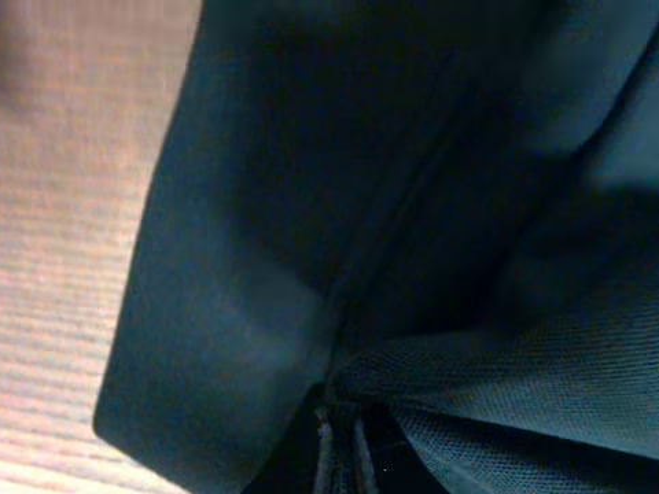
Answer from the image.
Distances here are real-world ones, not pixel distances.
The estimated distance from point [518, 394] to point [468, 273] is 0.036m.
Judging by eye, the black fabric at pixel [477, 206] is 0.125m from the camera.
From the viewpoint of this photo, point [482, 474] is 0.116m away.
